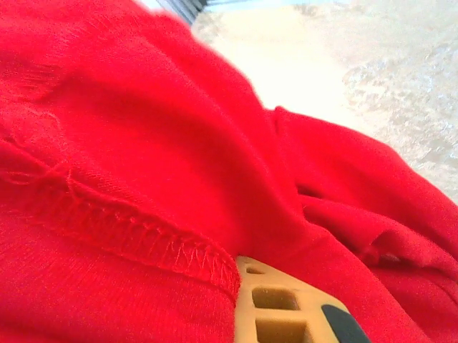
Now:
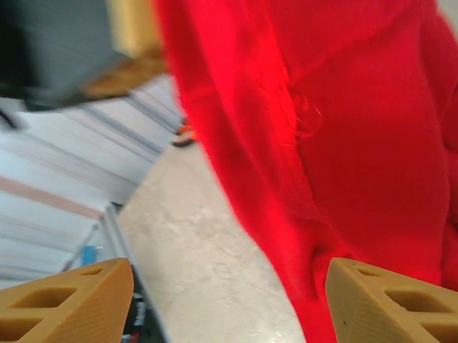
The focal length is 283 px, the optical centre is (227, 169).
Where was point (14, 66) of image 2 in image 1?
out of view
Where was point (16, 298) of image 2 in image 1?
on the gripper
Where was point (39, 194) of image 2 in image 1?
out of view
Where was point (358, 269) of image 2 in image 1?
on the gripper
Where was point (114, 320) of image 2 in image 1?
on the gripper
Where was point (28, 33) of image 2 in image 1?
out of view
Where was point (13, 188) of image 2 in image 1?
out of view
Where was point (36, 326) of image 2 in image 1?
on the gripper
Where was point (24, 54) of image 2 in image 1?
out of view
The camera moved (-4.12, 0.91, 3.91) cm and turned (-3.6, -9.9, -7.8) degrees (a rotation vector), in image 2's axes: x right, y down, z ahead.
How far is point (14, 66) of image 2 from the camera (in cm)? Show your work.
Match in image 1: out of view, so can't triangulate
Depth ≈ 9.7 cm
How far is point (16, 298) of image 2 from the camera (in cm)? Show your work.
Match in image 1: it moves with the camera, so can't triangulate
Depth ≈ 6.6 cm
